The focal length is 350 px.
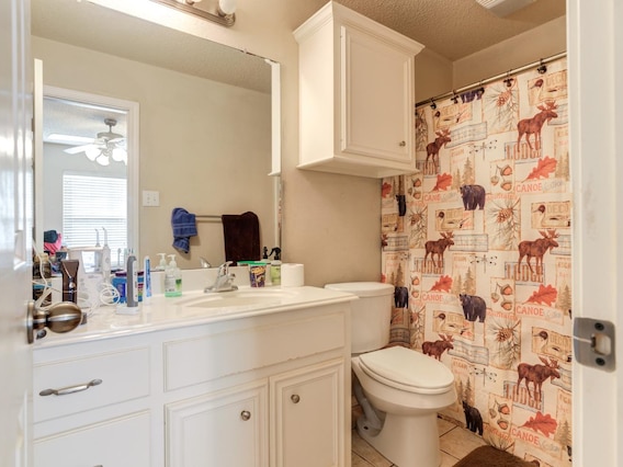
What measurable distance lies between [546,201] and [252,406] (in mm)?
1573

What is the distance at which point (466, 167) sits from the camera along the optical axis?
6.32 feet

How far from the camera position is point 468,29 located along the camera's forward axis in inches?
89.0

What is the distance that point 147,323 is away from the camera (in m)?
1.06

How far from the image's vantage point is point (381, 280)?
7.59 feet

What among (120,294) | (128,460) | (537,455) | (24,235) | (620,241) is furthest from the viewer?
(537,455)

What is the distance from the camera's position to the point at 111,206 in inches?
56.8

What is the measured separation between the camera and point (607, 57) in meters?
0.38

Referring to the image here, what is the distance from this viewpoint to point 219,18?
1656 mm

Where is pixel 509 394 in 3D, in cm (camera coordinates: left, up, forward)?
(-101, -82, 174)

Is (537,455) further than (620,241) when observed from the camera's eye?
Yes

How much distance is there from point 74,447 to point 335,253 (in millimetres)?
1439

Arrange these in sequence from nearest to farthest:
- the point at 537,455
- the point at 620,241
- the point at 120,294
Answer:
the point at 620,241, the point at 120,294, the point at 537,455

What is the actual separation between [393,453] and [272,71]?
203cm

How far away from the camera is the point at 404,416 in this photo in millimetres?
1619

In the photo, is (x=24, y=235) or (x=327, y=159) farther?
(x=327, y=159)

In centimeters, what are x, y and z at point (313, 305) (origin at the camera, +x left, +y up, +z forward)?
(-1, -28, 138)

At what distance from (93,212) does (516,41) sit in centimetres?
273

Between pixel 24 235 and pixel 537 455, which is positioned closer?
pixel 24 235

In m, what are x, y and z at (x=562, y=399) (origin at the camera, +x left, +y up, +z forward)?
(-1.15, -0.76, 1.56)

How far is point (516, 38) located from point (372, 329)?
2179mm

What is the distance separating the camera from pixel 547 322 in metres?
1.61

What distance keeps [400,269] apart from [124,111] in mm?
1732
